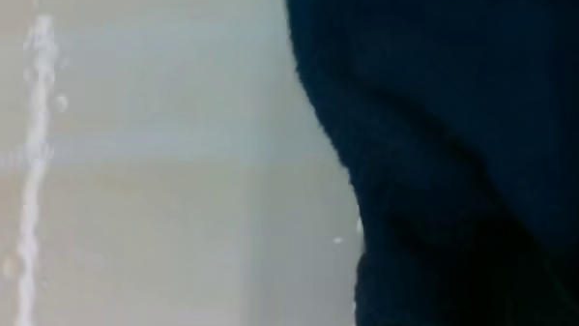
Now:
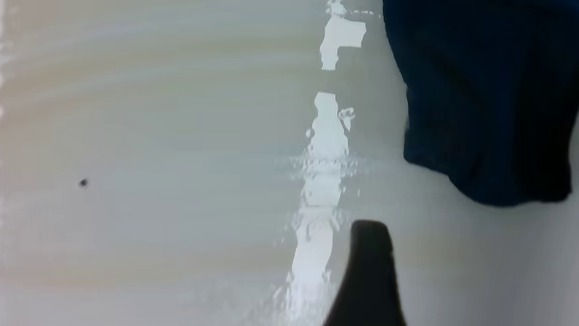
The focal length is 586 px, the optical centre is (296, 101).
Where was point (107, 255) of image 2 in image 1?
out of view
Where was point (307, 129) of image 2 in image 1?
out of view
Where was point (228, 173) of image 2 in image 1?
out of view
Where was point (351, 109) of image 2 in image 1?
out of view
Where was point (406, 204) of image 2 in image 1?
out of view
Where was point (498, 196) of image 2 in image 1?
out of view
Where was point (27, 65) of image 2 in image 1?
out of view
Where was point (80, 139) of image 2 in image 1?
out of view
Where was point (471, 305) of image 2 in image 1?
out of view
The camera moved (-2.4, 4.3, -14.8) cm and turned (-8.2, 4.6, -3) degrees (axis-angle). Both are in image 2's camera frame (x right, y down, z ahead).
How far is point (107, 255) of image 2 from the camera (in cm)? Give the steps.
Match in image 1: out of view, so can't triangulate
Depth by eye ≈ 31.4 cm
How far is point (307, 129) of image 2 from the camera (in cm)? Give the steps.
Match in image 1: out of view, so can't triangulate
Depth by eye ≈ 29.1 cm
